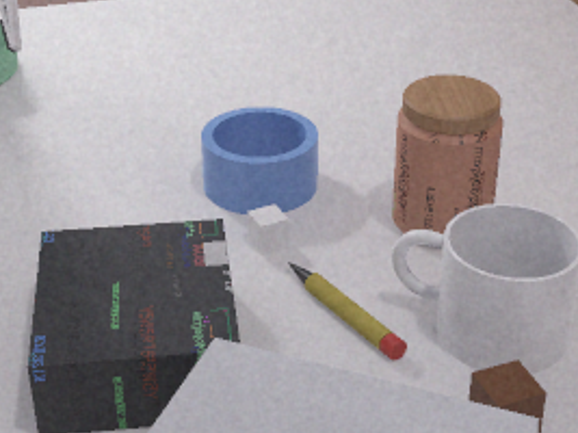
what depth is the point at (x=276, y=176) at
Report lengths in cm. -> ~89.3 centimeters
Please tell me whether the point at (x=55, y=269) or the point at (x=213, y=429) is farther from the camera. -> the point at (x=55, y=269)
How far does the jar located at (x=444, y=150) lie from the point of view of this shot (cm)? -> ~82.1 centimeters
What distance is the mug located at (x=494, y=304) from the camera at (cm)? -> ~72.1 centimeters
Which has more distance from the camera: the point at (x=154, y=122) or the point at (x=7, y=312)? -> the point at (x=154, y=122)
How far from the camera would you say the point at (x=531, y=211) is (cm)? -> ~77.8 centimeters
